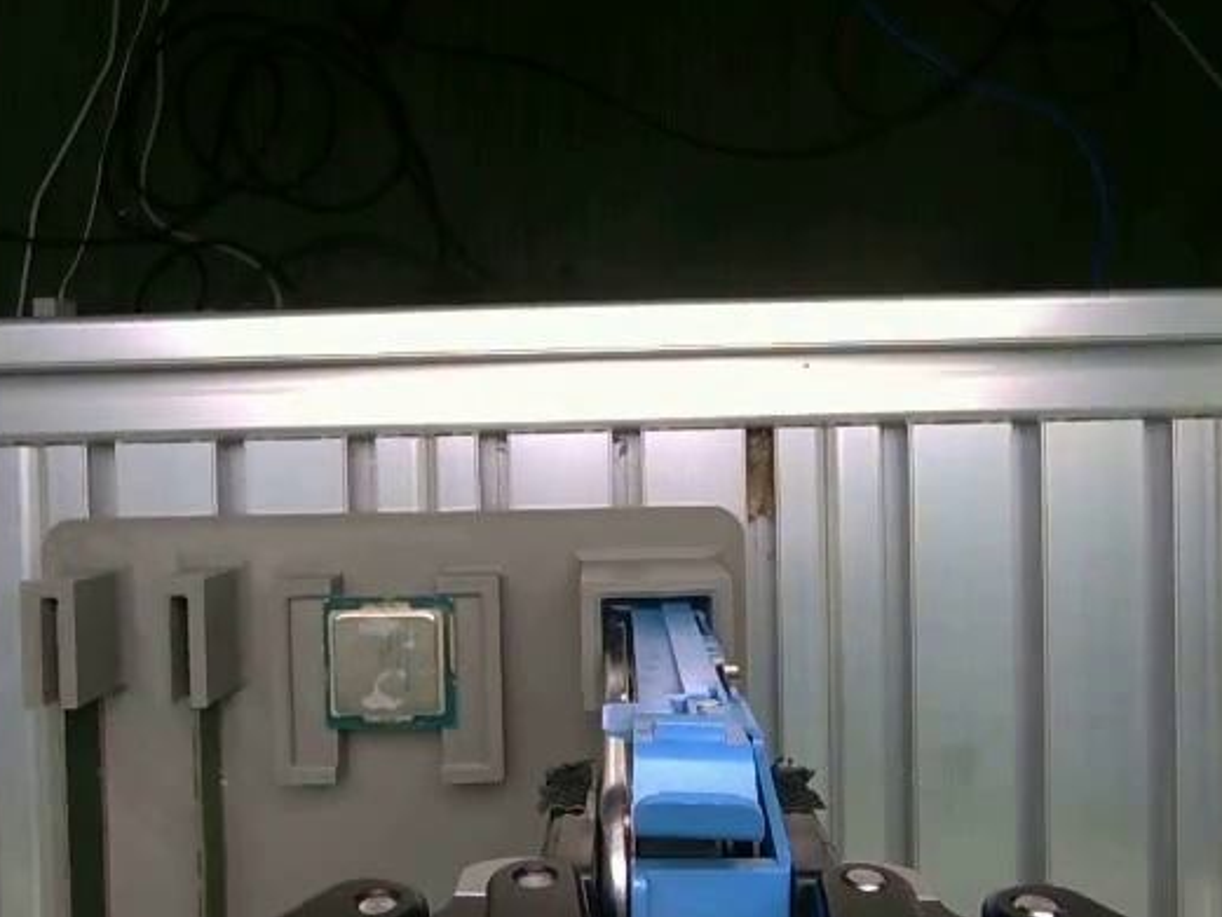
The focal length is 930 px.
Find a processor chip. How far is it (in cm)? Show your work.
Position in the image: (385, 641)
Edge pixels: (390, 599), (390, 725)
Size in the image = 725 − 599 = 126 px
True size ≈ 3.6 cm
Distance from the camera = focal length × true size ÷ size in the image = 930 × 3.6 ÷ 126 = 26.6 cm
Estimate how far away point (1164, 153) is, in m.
1.082
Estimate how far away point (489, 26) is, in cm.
108.5
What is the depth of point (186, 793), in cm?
27.0
